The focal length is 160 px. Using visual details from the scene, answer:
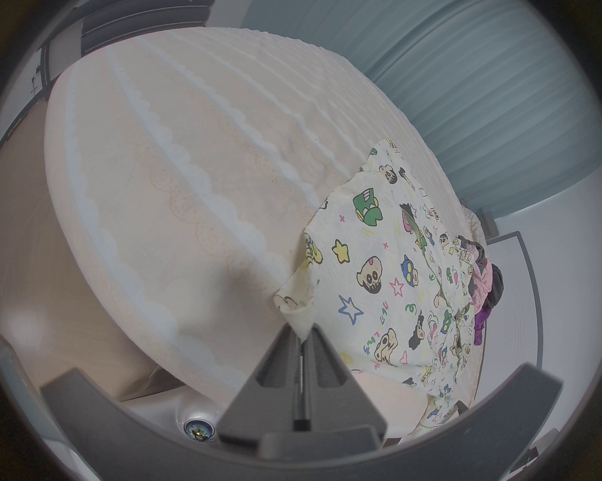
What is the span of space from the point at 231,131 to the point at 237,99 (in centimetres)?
6.4

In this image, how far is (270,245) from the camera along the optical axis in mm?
115

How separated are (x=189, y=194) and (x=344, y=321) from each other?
14.4 centimetres

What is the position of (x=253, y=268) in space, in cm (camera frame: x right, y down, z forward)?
(-3.1, 1.9, 10.4)

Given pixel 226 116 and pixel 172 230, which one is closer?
pixel 172 230

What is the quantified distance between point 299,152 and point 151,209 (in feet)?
0.482

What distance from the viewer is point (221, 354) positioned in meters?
0.079

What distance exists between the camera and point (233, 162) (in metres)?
0.120

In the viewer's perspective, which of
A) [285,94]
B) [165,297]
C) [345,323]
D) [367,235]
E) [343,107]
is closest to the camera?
[165,297]

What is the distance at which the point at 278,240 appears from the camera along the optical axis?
0.119 m

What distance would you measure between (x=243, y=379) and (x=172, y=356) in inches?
1.77

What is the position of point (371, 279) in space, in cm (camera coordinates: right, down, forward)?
(7.1, 3.9, 15.3)

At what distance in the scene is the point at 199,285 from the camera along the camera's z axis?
8.5cm

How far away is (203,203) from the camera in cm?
9.9

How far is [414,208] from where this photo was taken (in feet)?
0.906

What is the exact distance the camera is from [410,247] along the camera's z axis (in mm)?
212

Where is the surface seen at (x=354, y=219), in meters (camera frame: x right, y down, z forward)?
(0.057, -0.021, 0.163)

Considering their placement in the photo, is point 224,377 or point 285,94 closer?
point 224,377

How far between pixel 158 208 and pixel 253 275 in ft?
0.252

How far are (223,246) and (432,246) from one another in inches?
14.67

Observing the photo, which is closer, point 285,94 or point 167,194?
point 167,194

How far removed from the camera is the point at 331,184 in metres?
0.172

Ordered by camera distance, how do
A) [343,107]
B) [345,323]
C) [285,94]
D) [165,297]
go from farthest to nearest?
[343,107]
[285,94]
[345,323]
[165,297]
